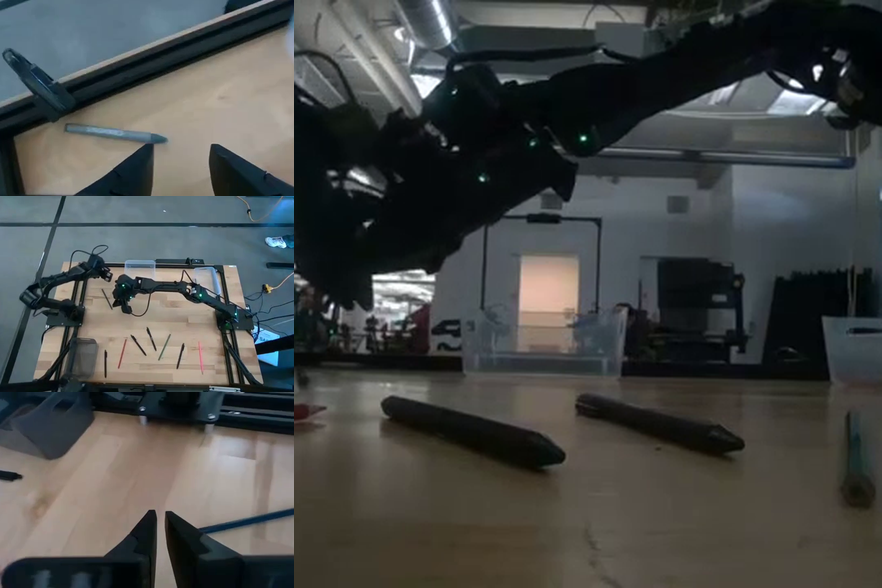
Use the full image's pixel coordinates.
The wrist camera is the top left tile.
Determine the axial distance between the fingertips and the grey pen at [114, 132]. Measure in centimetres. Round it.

8 cm forward.

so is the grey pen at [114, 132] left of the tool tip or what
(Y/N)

Y.

